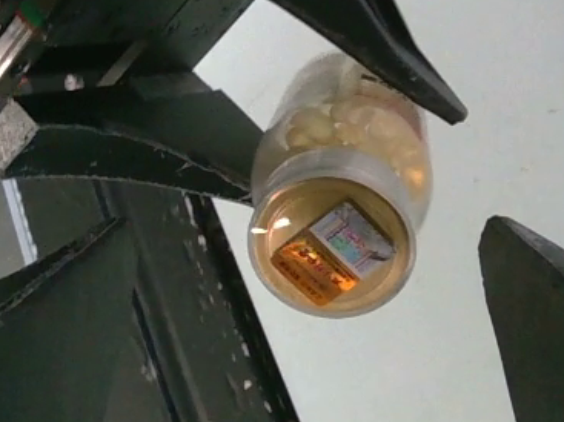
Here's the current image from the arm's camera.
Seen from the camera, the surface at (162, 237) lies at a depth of eighteen inches.
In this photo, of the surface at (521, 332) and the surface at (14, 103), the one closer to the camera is the surface at (521, 332).
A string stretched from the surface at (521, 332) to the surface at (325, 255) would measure two inches.
